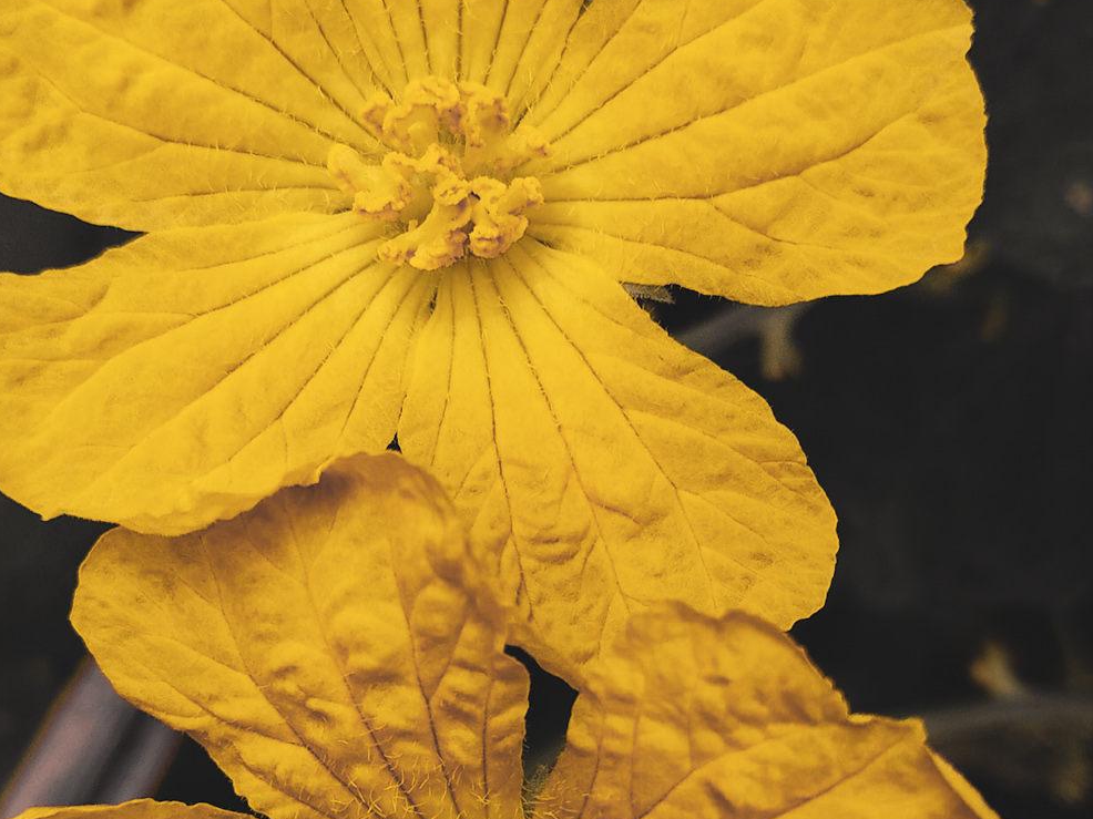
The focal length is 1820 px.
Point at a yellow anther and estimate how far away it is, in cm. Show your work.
Pixel: (443, 174)
Opposite edges: (332, 149), (543, 198)
Apparent span = sqrt((543 - 332)^2 + (198 - 149)^2) = 217 px
Real span ≈ 1.4 cm
Depth = focal length * real span / apparent span = 1820 * 1.4 / 217 = 11.7 cm
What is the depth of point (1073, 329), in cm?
15.1
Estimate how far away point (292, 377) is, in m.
0.116
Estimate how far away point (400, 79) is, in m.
0.120
